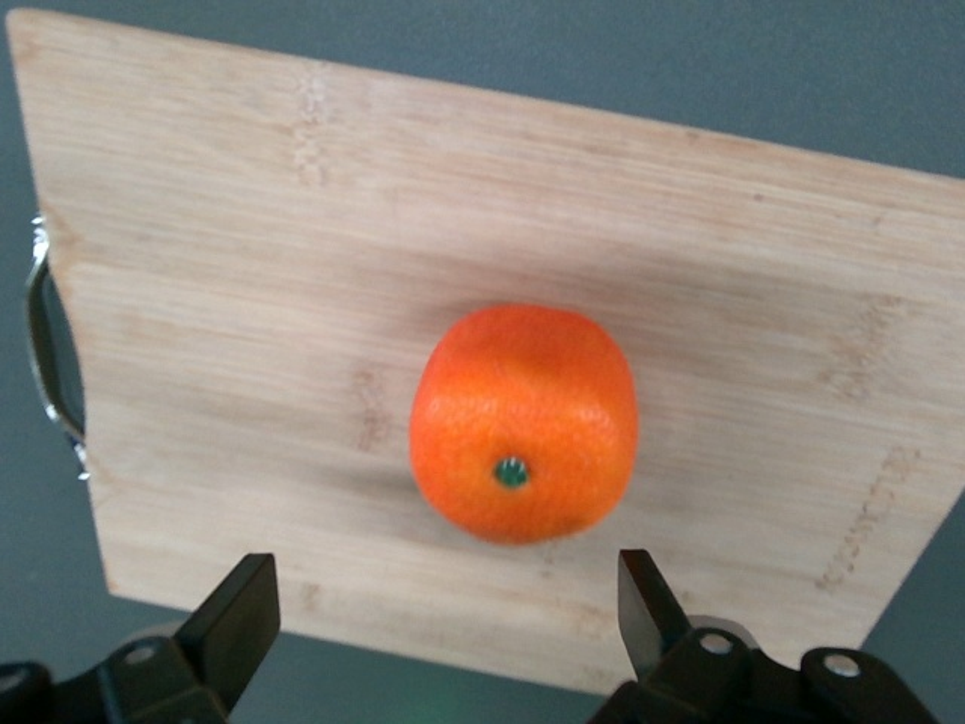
Input: Confirm or deny: the orange seen at (523, 408) is wider than 1 inch. Write 1 for yes and 0 for no.
Output: 1
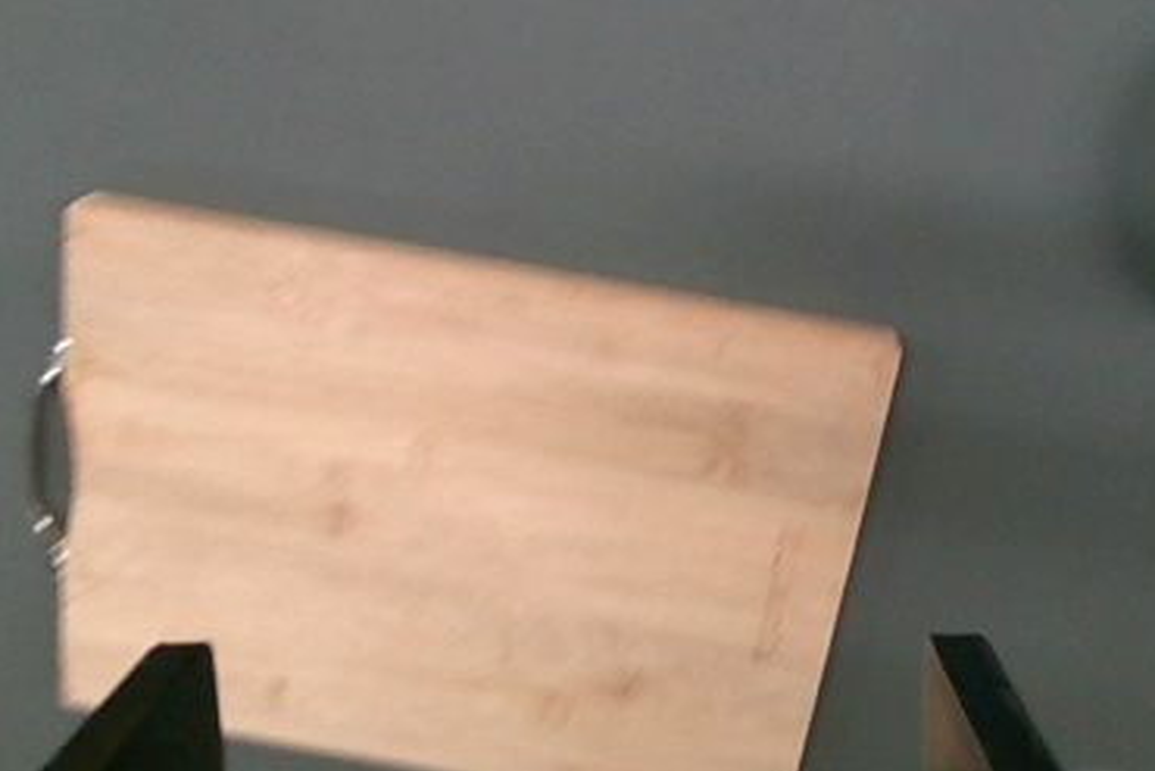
Input: Confirm or deny: the cutting board seen at (507, 525) is wider than 30 inches. Write 1 for yes and 0 for no.
Output: 0
